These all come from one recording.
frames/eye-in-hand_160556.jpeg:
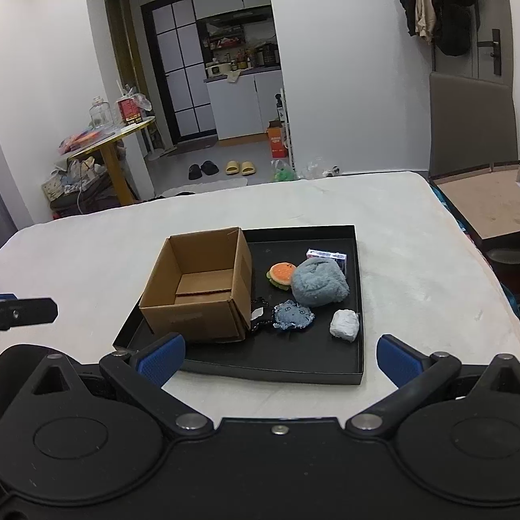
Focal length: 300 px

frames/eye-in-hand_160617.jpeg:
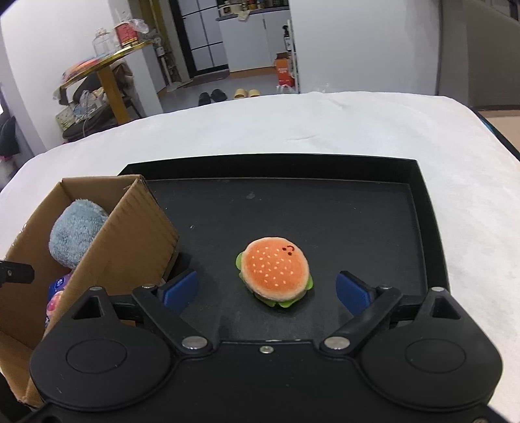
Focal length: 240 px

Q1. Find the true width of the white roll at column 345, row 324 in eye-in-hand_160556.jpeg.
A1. 0.044 m.

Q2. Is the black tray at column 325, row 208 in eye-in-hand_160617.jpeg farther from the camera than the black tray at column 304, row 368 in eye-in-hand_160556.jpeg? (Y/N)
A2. N.

